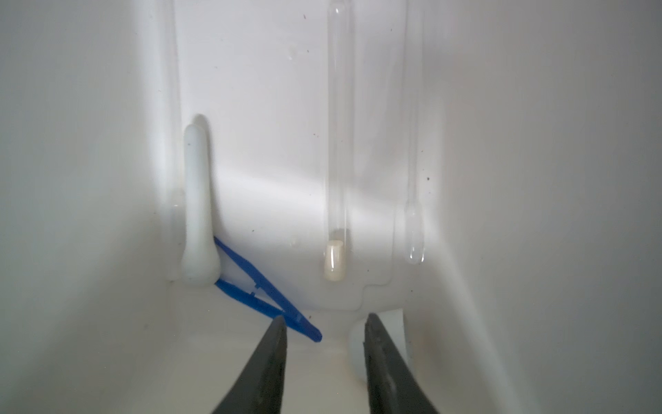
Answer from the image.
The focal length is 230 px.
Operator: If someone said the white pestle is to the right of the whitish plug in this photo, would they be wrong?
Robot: Yes
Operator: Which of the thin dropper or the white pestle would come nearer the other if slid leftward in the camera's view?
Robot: The thin dropper
